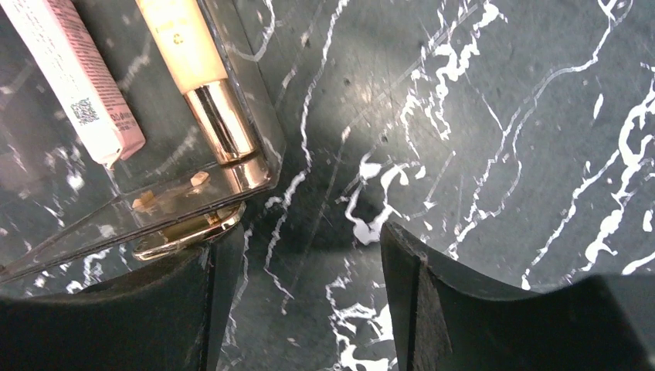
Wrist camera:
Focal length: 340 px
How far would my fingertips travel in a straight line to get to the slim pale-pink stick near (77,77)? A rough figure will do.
103mm.
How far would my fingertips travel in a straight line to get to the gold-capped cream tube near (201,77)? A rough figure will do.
75mm.
